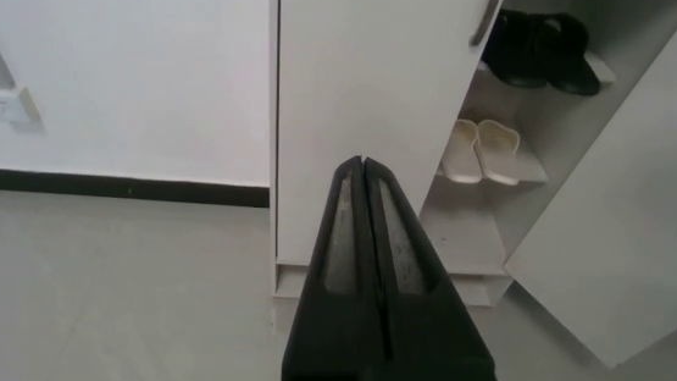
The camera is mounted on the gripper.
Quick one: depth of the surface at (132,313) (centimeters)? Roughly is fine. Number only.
87
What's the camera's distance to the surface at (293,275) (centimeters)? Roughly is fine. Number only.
96
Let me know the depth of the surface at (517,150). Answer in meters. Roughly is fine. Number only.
0.82
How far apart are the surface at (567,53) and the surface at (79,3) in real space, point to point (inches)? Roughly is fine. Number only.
34
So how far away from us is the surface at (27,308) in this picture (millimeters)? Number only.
848
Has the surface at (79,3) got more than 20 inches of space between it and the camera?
Yep.
